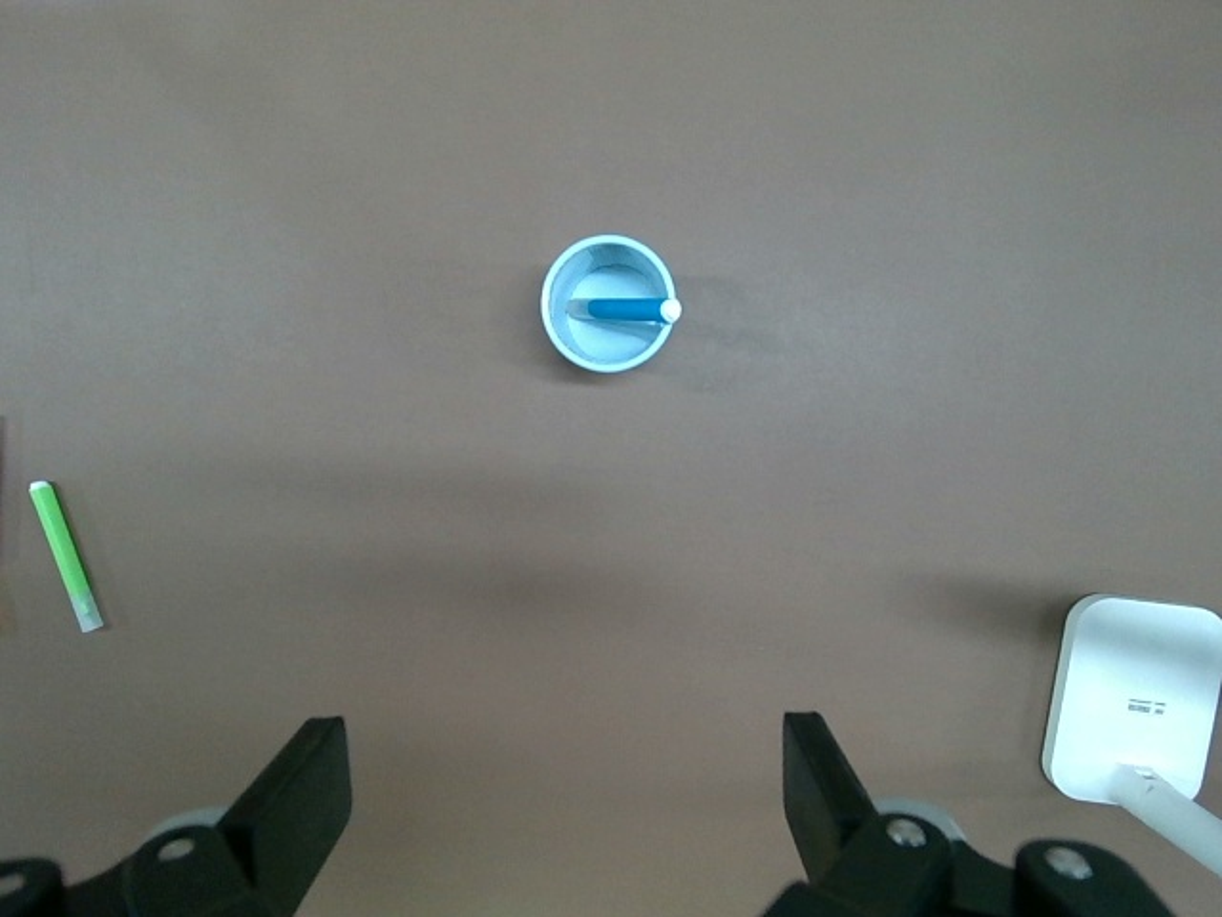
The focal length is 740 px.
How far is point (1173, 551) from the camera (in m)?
0.58
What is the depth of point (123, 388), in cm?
60.6
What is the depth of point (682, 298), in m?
0.58
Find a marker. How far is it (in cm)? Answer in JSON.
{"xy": [44, 497], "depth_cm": 60.6}
